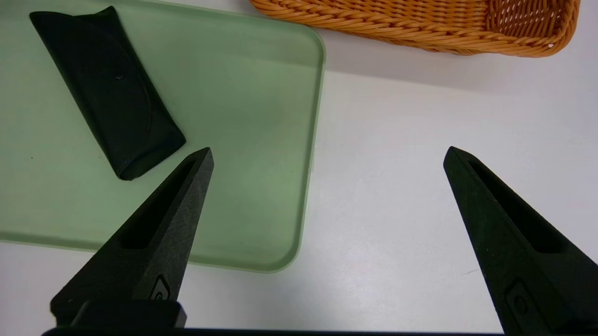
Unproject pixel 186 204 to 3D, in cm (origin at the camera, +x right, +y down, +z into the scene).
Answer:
(-3.5, 1.0, 9.2)

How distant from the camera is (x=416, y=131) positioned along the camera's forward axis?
347 mm

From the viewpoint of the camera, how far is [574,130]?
35.8cm

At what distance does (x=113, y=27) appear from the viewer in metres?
0.311

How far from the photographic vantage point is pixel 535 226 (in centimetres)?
8.0

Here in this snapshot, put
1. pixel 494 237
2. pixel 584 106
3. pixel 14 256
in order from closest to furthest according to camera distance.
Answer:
pixel 494 237 → pixel 14 256 → pixel 584 106

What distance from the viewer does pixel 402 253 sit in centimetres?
34.0

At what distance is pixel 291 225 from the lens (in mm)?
333

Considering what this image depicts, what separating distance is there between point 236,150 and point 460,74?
27.3 centimetres

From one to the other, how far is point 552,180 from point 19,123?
60.0cm

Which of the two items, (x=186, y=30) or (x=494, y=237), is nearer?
(x=494, y=237)

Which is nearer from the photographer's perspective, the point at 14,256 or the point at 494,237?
the point at 494,237

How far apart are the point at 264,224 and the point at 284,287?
0.072 m

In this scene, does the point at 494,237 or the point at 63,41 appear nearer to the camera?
the point at 494,237

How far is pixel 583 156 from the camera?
1.172 feet

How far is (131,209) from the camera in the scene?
323 millimetres

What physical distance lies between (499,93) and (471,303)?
247 mm

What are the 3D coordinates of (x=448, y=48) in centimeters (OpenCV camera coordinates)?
(16.1, -13.4, 33.0)

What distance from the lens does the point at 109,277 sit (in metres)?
0.064

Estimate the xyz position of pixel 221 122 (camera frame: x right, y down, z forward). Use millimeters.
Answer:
(-88, -53, 333)

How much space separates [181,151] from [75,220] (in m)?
0.132

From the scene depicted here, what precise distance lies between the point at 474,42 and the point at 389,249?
0.221 metres

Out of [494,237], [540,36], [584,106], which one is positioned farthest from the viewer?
[584,106]
